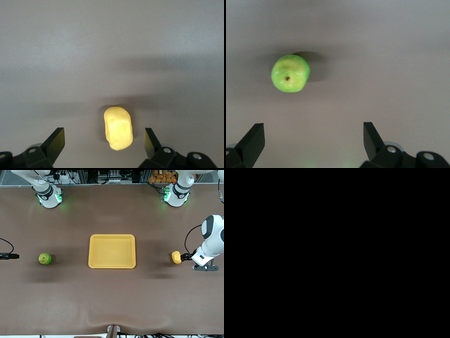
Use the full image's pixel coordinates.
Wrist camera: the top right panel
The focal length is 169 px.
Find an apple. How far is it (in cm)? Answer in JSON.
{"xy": [290, 73], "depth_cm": 34.2}
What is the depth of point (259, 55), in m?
0.40
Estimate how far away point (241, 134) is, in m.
0.53
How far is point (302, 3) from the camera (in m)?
0.34
